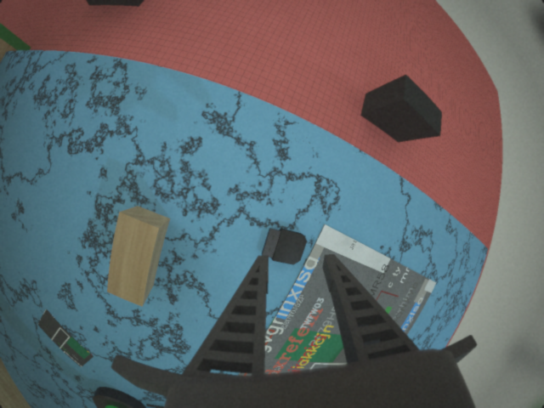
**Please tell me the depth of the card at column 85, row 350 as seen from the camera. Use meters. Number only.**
0.143

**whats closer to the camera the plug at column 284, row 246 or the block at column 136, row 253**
block

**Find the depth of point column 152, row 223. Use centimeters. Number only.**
13.1

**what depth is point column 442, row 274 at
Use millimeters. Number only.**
290

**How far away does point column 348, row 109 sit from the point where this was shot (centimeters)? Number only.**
121.2

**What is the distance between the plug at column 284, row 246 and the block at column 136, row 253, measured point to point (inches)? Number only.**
4.9

